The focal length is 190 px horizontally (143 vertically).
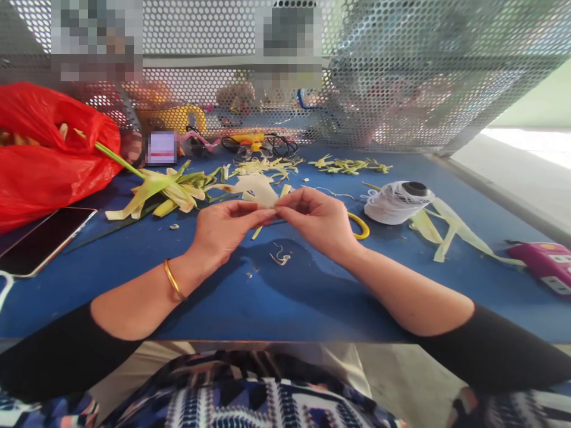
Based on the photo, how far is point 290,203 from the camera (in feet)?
0.871

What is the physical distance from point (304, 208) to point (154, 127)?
54.0 cm

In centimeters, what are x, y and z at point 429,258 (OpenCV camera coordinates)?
(22.2, 9.5, 35.9)

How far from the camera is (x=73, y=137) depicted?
11.54 inches

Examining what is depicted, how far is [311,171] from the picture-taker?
20.17 inches

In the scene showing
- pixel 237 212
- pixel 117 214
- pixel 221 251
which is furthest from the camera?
pixel 117 214

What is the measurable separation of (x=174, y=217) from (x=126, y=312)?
8.70 inches

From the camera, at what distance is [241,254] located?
11.58 inches

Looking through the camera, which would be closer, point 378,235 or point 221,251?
point 221,251

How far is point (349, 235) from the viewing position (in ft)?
0.770

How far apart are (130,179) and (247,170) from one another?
29.4cm

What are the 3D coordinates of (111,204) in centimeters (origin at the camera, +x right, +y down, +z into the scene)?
(-36.3, -2.7, 32.7)

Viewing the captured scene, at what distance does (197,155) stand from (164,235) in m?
0.332

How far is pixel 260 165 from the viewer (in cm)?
49.0

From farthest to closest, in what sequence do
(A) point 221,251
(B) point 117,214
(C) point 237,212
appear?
(B) point 117,214, (C) point 237,212, (A) point 221,251

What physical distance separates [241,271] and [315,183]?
0.323 m

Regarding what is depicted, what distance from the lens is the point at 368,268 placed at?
22.8cm

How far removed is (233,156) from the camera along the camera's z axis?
1.728ft

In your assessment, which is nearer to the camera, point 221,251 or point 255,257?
point 221,251

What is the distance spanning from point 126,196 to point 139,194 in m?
0.079

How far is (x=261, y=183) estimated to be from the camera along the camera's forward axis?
22.4 cm

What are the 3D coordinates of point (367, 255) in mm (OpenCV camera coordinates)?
(87, 61, 234)
